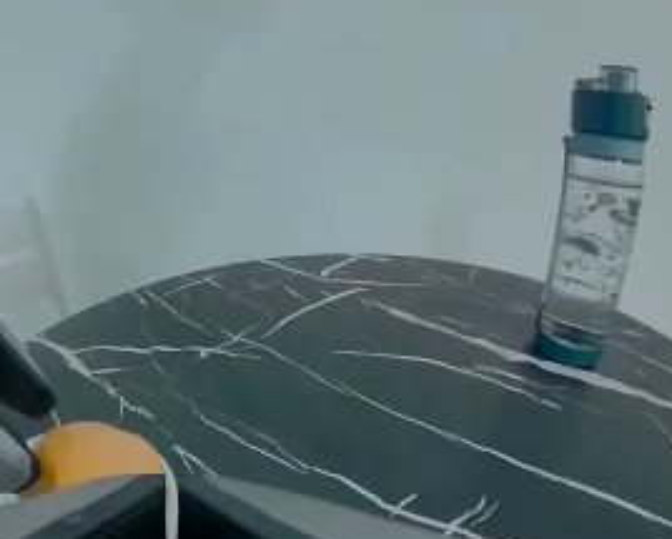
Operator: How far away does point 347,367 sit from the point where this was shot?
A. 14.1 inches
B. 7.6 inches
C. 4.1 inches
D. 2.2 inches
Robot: A
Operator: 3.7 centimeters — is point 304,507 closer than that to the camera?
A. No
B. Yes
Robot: A
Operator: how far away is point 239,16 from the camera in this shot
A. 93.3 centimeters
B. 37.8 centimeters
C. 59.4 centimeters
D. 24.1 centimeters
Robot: C
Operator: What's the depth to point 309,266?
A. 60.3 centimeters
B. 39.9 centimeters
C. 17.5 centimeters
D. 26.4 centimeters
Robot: A
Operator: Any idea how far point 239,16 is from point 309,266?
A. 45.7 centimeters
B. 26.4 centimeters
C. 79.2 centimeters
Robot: A
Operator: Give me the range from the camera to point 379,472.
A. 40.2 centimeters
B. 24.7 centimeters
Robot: B
